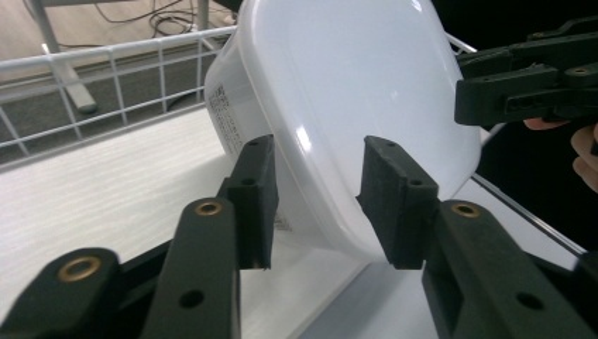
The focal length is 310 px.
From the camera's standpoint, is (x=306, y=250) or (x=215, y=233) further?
(x=306, y=250)

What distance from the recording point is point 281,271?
34.4 cm

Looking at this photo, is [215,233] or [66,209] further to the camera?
[66,209]

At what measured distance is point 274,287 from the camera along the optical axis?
1.089 ft

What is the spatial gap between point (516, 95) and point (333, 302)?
11.31 inches

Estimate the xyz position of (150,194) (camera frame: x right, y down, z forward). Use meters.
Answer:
(-0.184, 0.030, 0.377)

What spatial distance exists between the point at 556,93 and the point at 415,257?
0.115m

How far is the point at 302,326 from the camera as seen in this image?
31.6 cm

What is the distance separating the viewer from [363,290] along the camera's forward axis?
0.368 meters

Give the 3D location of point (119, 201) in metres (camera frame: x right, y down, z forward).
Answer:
(-0.213, 0.037, 0.360)

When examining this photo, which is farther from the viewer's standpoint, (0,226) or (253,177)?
(0,226)

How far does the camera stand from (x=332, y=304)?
34.8 centimetres

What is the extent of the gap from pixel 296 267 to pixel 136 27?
1.862m

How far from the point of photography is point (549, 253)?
0.472m

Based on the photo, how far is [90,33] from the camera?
1581mm

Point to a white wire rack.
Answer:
[106, 85]

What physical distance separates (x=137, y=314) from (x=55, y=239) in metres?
0.341

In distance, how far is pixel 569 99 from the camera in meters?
0.137
